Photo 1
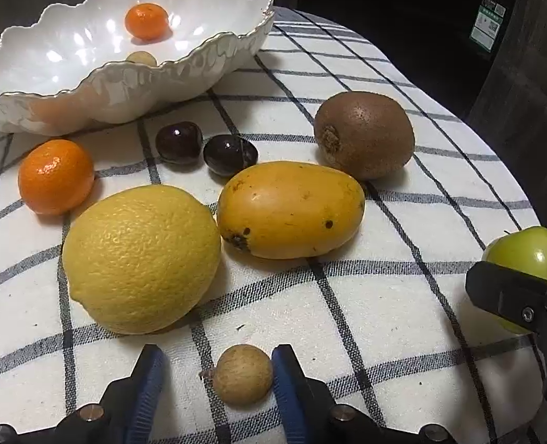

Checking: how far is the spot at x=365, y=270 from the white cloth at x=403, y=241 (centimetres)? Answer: 3 cm
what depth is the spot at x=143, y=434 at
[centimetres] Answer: 7 cm
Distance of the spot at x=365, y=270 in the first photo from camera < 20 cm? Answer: yes
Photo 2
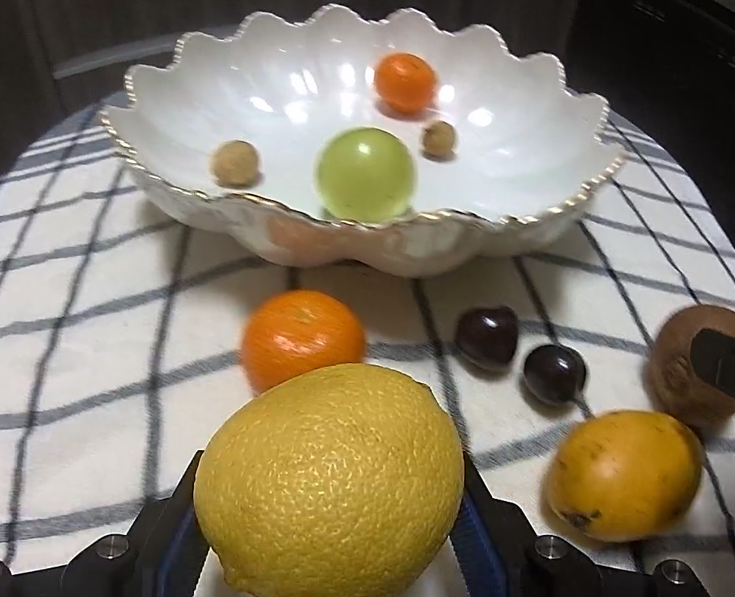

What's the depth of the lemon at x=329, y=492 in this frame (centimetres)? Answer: 7 cm
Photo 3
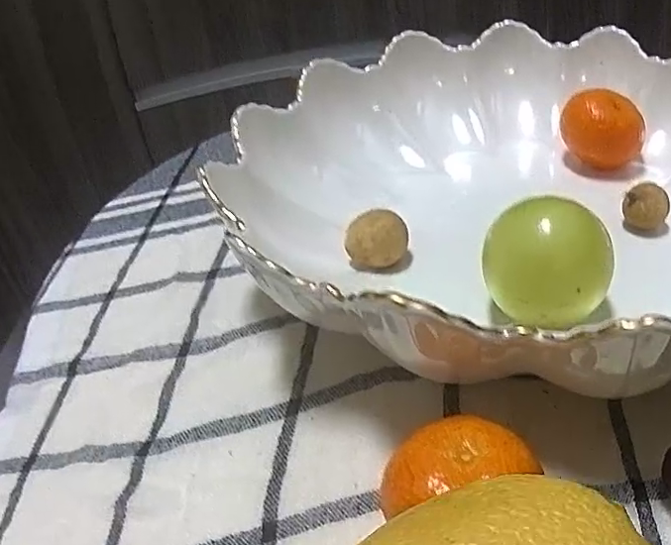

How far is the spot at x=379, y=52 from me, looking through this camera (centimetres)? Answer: 82 cm
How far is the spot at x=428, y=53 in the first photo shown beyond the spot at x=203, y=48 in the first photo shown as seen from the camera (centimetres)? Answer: 32 cm
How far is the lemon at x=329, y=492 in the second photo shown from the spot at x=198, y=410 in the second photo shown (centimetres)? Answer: 11 cm
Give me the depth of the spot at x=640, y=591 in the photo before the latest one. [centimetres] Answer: 6 cm
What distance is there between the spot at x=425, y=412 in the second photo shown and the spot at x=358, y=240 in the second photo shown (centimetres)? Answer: 8 cm
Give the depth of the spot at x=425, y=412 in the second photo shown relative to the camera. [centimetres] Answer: 9 cm
